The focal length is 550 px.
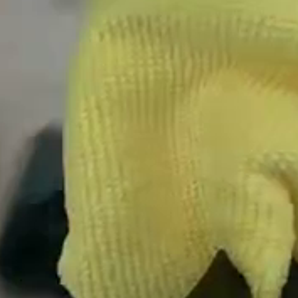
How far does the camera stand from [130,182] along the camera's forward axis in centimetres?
9.6

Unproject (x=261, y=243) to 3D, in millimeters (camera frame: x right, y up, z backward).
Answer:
(18, -15, -84)

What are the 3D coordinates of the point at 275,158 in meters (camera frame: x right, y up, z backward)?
(0.021, -0.002, -0.090)

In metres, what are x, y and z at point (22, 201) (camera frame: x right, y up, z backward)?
(-0.048, -0.020, -0.214)

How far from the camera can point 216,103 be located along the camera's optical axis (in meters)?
0.097

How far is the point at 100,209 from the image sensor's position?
0.312 ft

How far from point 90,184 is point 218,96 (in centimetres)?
2.7

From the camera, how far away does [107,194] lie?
0.095 meters

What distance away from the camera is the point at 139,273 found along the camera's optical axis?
0.304 feet

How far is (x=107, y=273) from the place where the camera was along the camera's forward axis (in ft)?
0.306

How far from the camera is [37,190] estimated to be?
21.6 centimetres

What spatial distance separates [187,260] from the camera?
0.092 metres

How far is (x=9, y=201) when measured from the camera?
0.701ft
